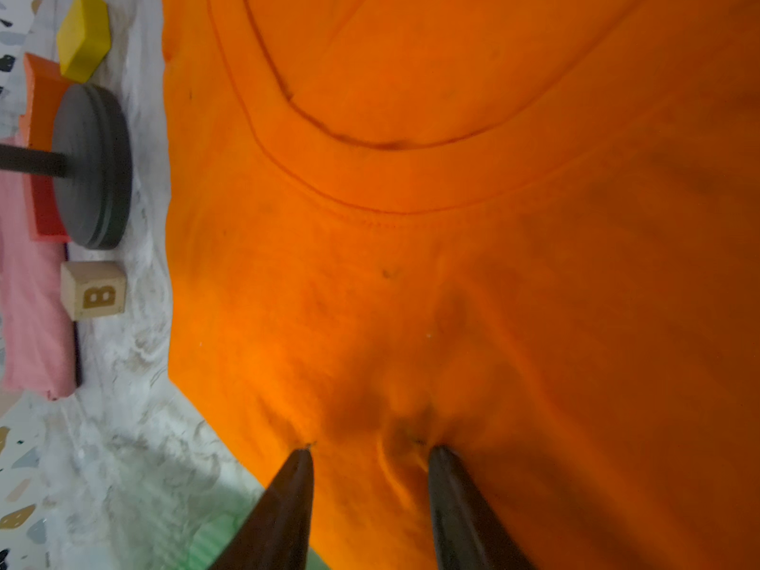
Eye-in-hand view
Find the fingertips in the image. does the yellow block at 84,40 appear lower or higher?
In the image, the yellow block at 84,40 appears higher than the fingertips.
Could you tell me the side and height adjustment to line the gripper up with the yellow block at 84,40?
The horizontal and vertical correction to target the yellow block at 84,40 is 19.5 centimeters to the left and 12.8 centimeters up.
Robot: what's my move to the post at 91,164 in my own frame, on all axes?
Along the gripper's own axes, the post at 91,164 is offset from the fingertips by 18.8 centimeters to the left, 5.9 centimeters up and 15.7 centimeters forward.
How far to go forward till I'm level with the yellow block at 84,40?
Projected onto the approach axis, the distance from the fingertips to the yellow block at 84,40 comes to 19.5 centimeters.
